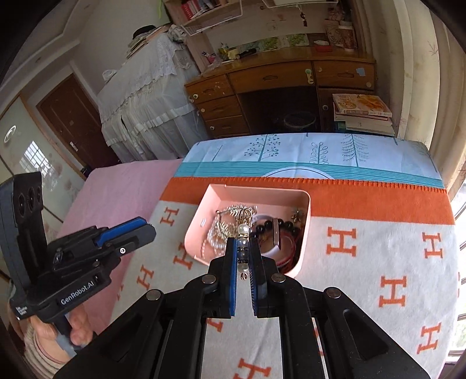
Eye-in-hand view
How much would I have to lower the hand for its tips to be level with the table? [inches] 5.5in.
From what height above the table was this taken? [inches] 10.1in.
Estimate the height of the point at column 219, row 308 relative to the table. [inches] 7.2in.
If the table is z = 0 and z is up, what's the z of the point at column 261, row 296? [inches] 6.9in.
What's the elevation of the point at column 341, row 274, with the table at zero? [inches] 0.0in.
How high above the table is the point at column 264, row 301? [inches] 6.8in.
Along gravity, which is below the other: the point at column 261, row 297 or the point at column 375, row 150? The point at column 375, row 150.
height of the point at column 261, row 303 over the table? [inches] 6.9in.
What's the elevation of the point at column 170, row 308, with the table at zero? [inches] 7.6in.
